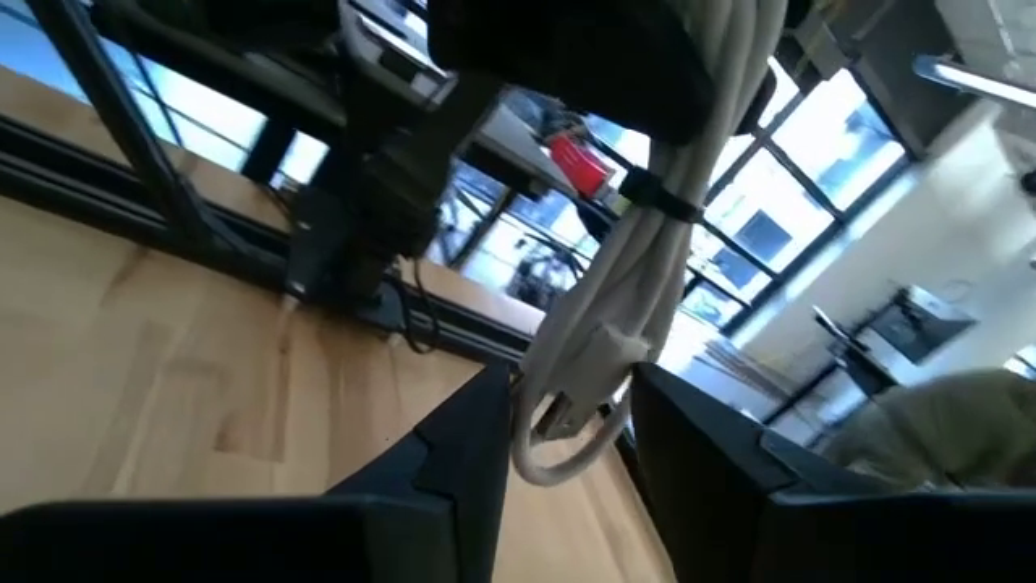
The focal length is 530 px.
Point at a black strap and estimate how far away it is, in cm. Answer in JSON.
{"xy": [641, 188], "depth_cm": 9.6}
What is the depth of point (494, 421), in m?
0.080
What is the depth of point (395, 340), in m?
0.540
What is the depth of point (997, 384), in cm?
203.1
